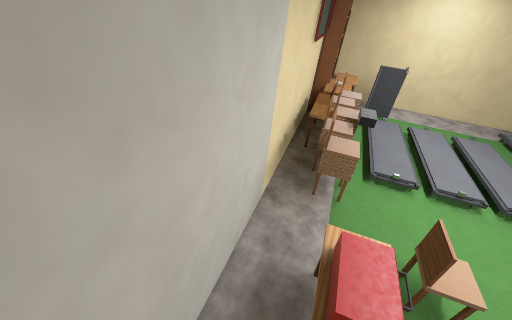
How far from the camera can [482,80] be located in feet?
19.452

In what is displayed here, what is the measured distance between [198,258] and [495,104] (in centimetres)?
822.2

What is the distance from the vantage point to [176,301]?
1.519m

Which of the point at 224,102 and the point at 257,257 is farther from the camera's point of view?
the point at 257,257

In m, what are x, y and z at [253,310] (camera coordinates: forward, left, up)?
(2.150, 0.023, -1.376)

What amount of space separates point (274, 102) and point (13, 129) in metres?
2.262

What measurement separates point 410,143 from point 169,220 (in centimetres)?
553.5

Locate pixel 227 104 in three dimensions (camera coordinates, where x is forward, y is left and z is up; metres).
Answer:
(1.426, 0.173, 0.336)

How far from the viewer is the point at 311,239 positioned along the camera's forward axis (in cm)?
284.8

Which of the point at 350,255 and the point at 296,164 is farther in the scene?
the point at 296,164

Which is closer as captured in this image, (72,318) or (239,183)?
(72,318)

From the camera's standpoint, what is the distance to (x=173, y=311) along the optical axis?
151.8 centimetres

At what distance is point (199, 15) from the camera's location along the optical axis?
0.942 m

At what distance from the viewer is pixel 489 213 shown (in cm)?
350.3

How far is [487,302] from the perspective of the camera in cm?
239.5

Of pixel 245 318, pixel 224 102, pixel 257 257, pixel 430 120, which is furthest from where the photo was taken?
pixel 430 120

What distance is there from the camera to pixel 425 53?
238.22 inches

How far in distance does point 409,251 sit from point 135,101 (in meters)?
3.294

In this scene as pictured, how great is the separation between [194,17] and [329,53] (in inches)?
210.91

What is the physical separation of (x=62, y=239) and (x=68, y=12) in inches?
22.52

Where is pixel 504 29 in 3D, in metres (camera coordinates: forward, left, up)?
(5.336, -5.638, 2.961)

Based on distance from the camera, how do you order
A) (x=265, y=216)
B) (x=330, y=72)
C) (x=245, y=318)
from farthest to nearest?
(x=330, y=72) → (x=265, y=216) → (x=245, y=318)

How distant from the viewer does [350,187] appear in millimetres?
3704
